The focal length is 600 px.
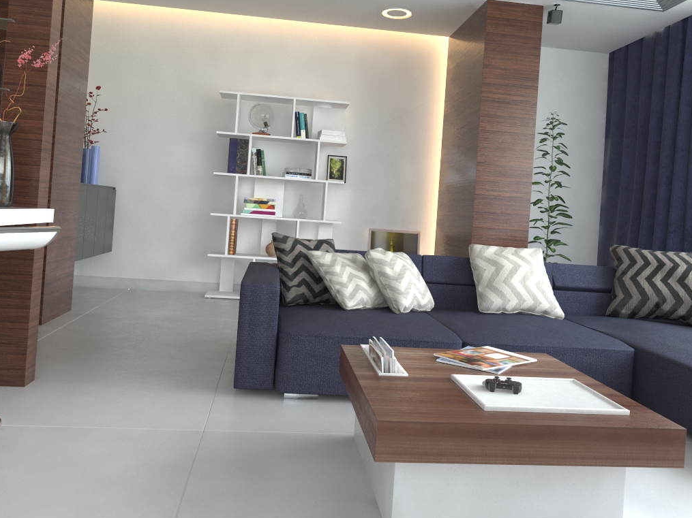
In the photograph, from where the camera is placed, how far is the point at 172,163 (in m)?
5.45

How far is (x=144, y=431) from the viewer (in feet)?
7.28

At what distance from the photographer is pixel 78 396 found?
2535 millimetres

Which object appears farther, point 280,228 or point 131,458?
point 280,228

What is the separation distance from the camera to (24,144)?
252cm

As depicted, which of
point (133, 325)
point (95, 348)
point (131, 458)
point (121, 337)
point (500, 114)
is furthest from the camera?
point (500, 114)

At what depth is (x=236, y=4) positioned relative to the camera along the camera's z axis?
501 centimetres

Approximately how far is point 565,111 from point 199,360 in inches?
169

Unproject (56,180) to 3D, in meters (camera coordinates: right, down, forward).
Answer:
(-1.84, -0.50, 3.79)

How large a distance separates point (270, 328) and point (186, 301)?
256 cm

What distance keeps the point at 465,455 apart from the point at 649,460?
0.48 m

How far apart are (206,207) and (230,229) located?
0.38 m

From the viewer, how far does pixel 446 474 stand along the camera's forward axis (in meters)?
1.62

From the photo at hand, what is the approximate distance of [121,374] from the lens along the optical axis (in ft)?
9.48

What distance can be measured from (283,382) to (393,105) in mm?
3668

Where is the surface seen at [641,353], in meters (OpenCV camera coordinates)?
(1.37, 0.44, 2.84)

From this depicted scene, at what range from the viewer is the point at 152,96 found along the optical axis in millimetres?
5377

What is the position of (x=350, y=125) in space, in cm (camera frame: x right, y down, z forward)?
(5, -126, 561)

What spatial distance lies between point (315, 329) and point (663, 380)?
1.53 m

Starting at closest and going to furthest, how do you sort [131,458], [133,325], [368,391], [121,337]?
[368,391], [131,458], [121,337], [133,325]

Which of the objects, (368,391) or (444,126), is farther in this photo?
(444,126)

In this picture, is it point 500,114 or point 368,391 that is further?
point 500,114

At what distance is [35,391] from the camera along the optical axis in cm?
257
